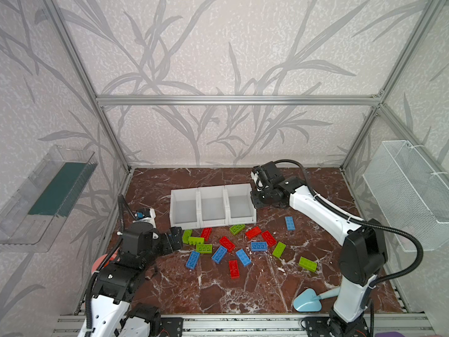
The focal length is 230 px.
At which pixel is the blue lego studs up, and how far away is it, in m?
(244, 259), 0.893 m
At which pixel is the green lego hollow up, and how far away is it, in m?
(200, 249), 0.919 m
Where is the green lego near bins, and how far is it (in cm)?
(236, 229), 97.3 cm
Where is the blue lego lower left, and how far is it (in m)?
(192, 261), 0.883 m
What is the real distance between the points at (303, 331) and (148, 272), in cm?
58.5
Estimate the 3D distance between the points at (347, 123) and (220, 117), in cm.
60.4
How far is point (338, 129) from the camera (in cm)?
110.6
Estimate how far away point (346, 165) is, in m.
1.240
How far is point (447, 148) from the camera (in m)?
0.705
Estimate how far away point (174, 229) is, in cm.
65.6
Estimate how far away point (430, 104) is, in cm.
76.2
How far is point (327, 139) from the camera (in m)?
1.150
